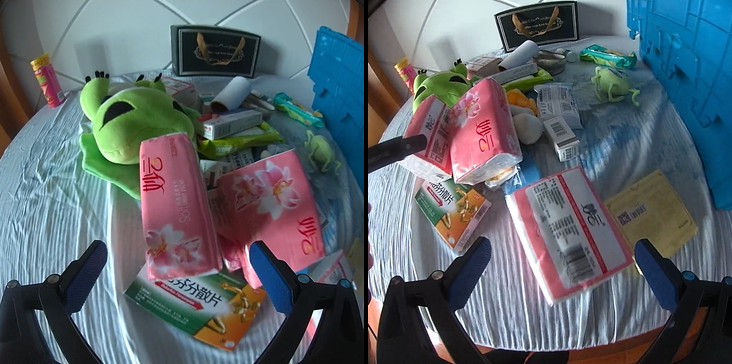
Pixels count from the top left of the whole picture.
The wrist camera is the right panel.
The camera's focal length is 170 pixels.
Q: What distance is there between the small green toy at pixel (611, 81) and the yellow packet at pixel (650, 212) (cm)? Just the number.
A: 22.5
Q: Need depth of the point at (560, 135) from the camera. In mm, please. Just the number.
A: 221
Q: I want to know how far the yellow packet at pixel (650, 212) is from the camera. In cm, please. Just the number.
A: 17.6
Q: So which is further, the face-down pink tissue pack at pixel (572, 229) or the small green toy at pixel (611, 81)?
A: small green toy
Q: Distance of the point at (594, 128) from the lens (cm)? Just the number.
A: 25.6
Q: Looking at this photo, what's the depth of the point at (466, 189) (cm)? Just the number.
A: 21.9
